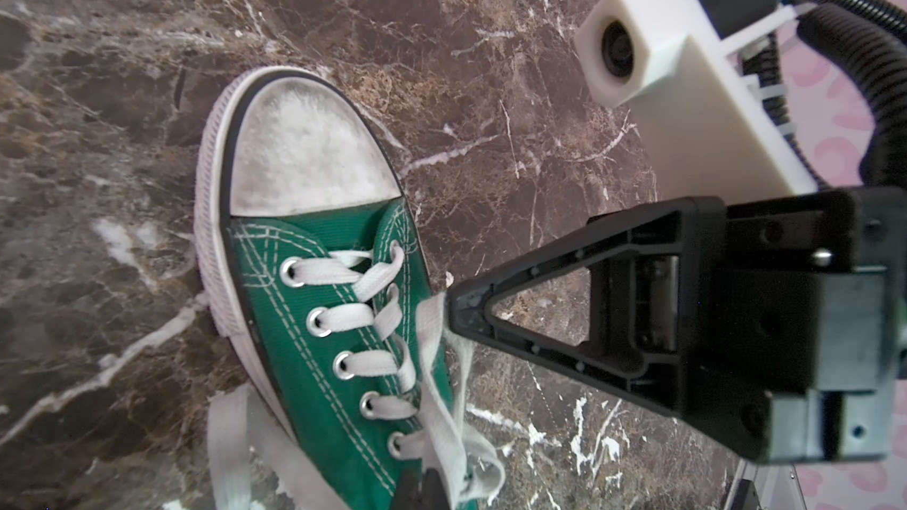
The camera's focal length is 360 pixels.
Q: If you spun the picture half a turn, which of the scuffed white toe cap located at (x=311, y=163) or the sneaker would sit lower in the frame?
A: the scuffed white toe cap
Q: If one arm comes in from the left edge of the photo and another from the right, which arm is nearer to the scuffed white toe cap located at (x=311, y=163), right or left?
A: left
Q: In a Cartesian frame with y pointing up over the image, would subtracting the y of the sneaker from the y of the scuffed white toe cap located at (x=311, y=163) give a positive or negative number?
A: positive
